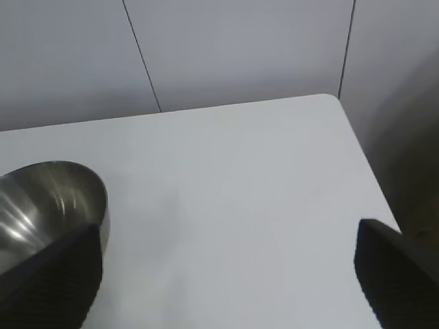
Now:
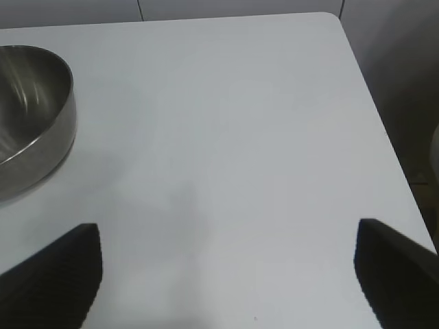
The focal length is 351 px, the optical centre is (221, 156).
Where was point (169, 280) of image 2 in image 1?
out of view
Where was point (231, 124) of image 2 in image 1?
[249, 194]
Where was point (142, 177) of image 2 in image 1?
[166, 251]
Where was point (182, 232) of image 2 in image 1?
[205, 309]
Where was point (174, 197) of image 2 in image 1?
[197, 272]
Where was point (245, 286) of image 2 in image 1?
out of view
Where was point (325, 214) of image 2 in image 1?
[344, 289]
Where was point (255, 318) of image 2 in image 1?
out of view
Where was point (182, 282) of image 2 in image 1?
out of view
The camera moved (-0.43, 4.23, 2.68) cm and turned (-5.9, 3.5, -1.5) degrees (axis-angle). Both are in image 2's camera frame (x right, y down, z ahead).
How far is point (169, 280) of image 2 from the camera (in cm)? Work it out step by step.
Match in image 1: out of view, so can't triangulate
Estimated depth ≈ 31.4 cm
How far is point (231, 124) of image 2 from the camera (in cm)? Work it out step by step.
Match in image 1: (249, 194)
Lens distortion: small
Corrected for the turn = (249, 194) rotated by (5.9, -3.5, 1.5) degrees = (227, 158)
Parallax in y = 158 - 124 = 34 px
Pixels from centre = 158 - 156 = 2 px
Depth = (focal length × move down - pixels from centre × move ahead) / parallax = (351 × 4.23 - 2 × 2.68) / 34 = (1484.73 - 5.36) / 34 = 1479.37 / 34 = 43.5 cm
